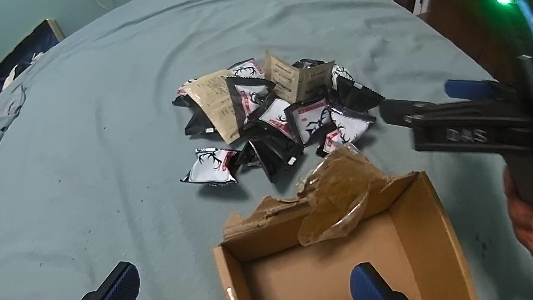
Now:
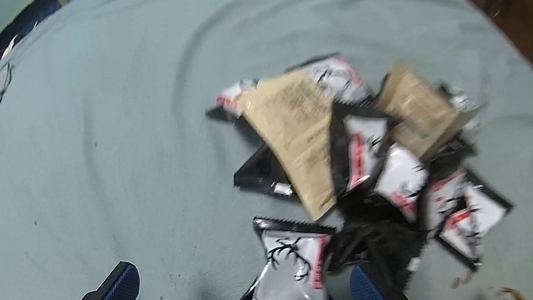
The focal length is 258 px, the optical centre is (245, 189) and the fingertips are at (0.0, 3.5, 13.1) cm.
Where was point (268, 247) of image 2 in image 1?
[199, 155]
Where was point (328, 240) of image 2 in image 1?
[235, 153]
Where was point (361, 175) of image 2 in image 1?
[249, 113]
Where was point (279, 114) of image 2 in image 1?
[204, 91]
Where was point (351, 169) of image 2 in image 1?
[245, 113]
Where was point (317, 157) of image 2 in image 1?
[228, 110]
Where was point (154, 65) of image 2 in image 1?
[143, 78]
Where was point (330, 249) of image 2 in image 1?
[237, 157]
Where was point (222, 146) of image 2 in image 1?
[181, 117]
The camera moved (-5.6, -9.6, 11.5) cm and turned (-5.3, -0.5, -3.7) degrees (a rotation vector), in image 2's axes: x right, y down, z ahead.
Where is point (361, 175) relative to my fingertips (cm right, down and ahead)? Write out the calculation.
Same point in image 1: (249, 113)
Lens distortion: small
With the camera's turn undone = (249, 113) rotated by (5.3, 0.5, 3.7) degrees = (257, 87)
Shift in x = 257 - 361 = -104 px
Pixels from centre = 257 - 245 = 12 px
Depth = (focal length * move right - pixels from centre * move ahead) / shift = (258 * (-5.6) - 12 * 11.5) / (-104) = (-1444.8 - 138) / (-104) = -1582.8 / (-104) = 15.2 cm
Right of the camera ≈ 7.3 cm
Down from the camera ≈ -0.9 cm
Offset = (right, down, depth) - fingertips = (7.3, -0.9, 15.2) - (0.0, 3.5, 13.1) = (7.3, -4.4, 2.1) cm
Between the fingers? no
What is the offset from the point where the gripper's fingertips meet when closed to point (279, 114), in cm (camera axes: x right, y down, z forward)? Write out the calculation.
Same point in image 1: (204, 91)
Lens distortion: small
With the camera's turn undone = (204, 91) rotated by (5.3, 0.5, 3.7) degrees = (212, 60)
Shift in x = 212 - 279 = -67 px
Pixels from centre = 212 - 245 = -33 px
Depth = (focal length * move right - pixels from centre * move ahead) / shift = (258 * (-5.6) - (-33) * 11.5) / (-67) = (-1444.8 - (-379.5)) / (-67) = -1065.3 / (-67) = 15.9 cm
Right of the camera = (x - centre x) * depth / focal length = (279 - 245) * 15.9 / 258 = 2.1 cm
Down from the camera = (y - centre y) * depth / focal length = (114 - 189) * 15.9 / 258 = -4.6 cm
Offset = (right, down, depth) - fingertips = (2.1, -4.6, 15.9) - (0.0, 3.5, 13.1) = (2.1, -8.1, 2.8) cm
Between the fingers? no
